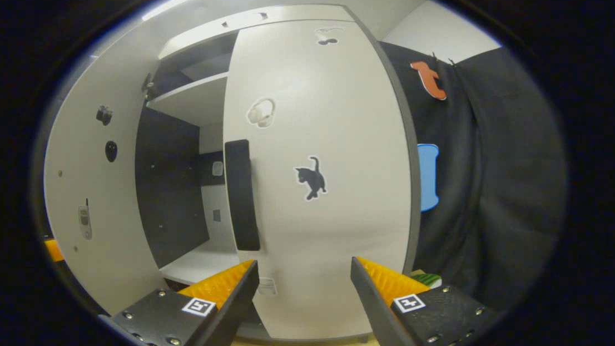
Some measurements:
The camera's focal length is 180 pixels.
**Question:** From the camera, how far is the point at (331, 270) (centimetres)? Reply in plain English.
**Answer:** The point at (331, 270) lies at roughly 21.0 centimetres from the camera.

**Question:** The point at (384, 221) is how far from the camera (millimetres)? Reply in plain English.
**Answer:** The range from the camera to the point at (384, 221) is 213 millimetres.

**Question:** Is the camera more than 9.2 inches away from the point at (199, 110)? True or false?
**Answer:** true

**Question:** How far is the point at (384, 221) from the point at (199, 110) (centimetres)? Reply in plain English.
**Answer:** Measured in 3D, the distance from the point at (384, 221) to the point at (199, 110) is 49.6 centimetres.

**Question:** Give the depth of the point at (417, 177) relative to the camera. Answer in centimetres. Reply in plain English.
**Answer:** Looking through the camera, the point at (417, 177) is about 21.4 centimetres away.

